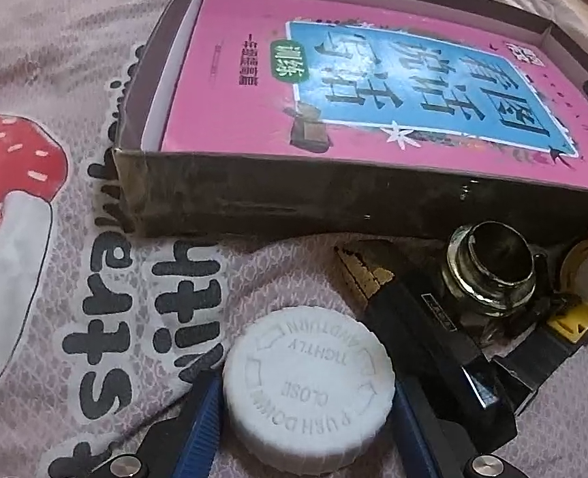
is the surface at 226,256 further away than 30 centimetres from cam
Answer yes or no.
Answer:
No
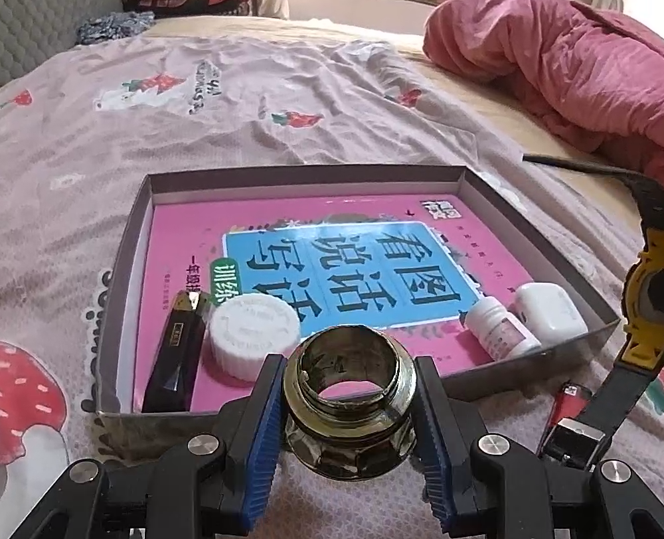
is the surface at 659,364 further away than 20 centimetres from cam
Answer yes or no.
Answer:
No
